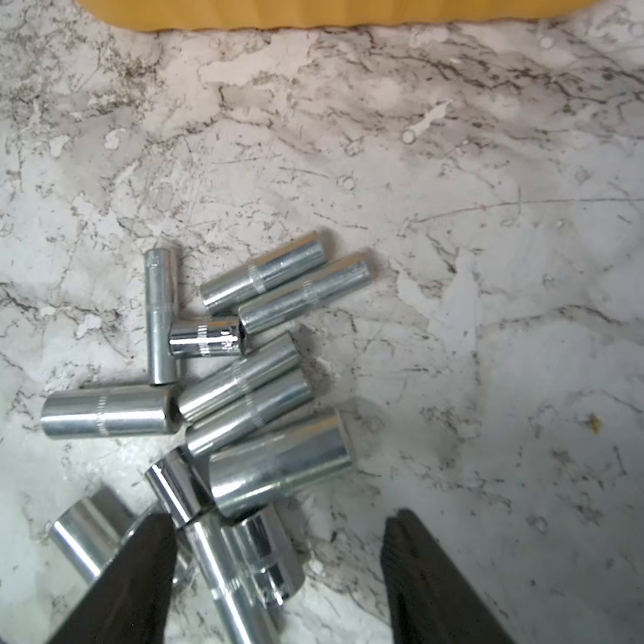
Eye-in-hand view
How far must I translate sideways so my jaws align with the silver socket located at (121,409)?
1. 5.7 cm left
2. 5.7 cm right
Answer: 1
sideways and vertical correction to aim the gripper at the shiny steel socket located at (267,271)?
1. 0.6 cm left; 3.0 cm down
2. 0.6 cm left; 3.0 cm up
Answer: 2
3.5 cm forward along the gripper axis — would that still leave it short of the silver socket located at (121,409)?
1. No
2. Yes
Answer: 2
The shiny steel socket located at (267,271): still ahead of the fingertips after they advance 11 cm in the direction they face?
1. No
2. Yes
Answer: 1
